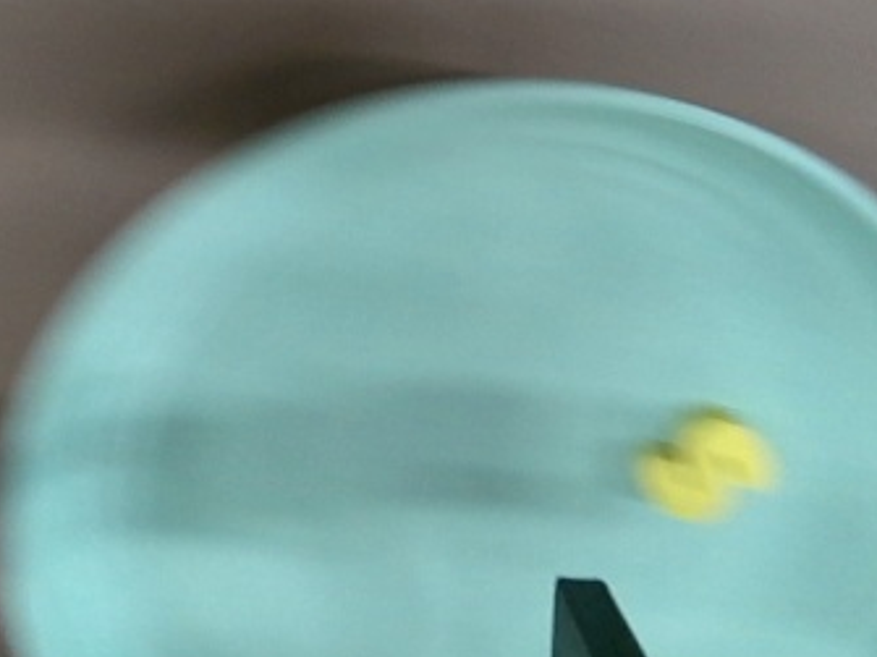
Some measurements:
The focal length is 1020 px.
how far up or down should you move the gripper, in its own frame, to line up on the round mint-green plate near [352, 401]? Reply in plain English.
Answer: A correction of 20mm up.
left or right to line up w/ the round mint-green plate? Reply in plain English.
Answer: Looks like right.
In the approach direction, what's the distance between the fingertips and the round mint-green plate? Reply in plain English.
Answer: Looks like 48mm.
